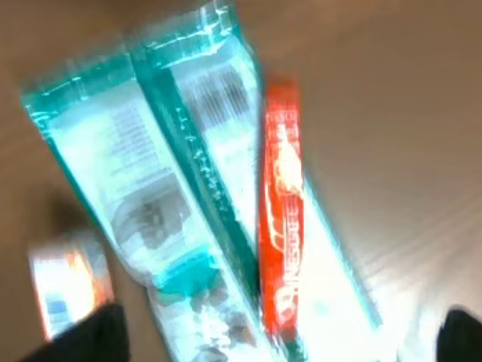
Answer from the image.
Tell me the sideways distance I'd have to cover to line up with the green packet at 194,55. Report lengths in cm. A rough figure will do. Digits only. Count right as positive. -6
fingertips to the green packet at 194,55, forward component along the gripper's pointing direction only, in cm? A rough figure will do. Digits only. 20
